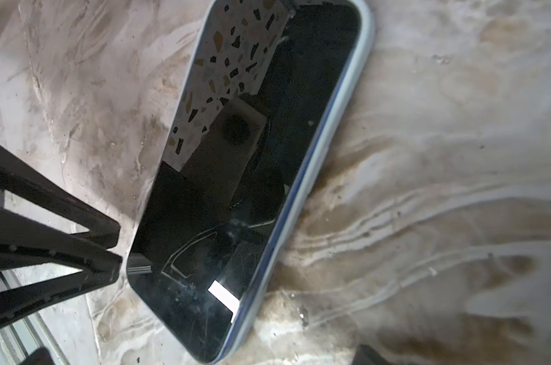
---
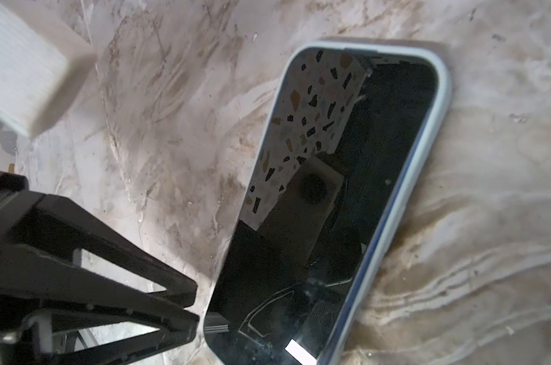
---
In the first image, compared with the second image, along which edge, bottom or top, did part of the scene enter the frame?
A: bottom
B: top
A
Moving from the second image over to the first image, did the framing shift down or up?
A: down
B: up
A
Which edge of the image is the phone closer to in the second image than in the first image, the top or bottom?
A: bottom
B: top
A
